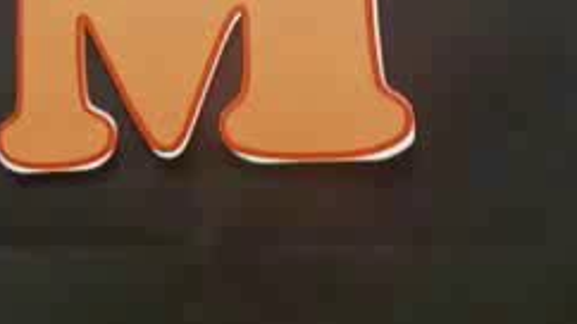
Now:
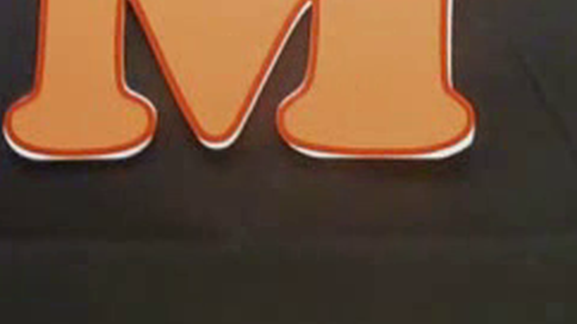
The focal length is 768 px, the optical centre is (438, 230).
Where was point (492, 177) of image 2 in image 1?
[448, 178]
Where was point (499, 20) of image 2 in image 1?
[435, 13]
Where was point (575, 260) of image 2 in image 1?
[556, 268]
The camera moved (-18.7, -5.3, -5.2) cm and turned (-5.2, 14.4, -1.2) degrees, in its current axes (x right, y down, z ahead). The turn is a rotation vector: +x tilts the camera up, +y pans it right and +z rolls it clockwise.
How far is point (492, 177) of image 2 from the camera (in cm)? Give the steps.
Match in image 1: (448, 178)
Lens distortion: too large to triangulate
Depth by eye ~ 63.9 cm
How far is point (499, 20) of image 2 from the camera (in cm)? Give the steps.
Match in image 1: (435, 13)
Lens distortion: too large to triangulate
Depth by eye ~ 59.1 cm
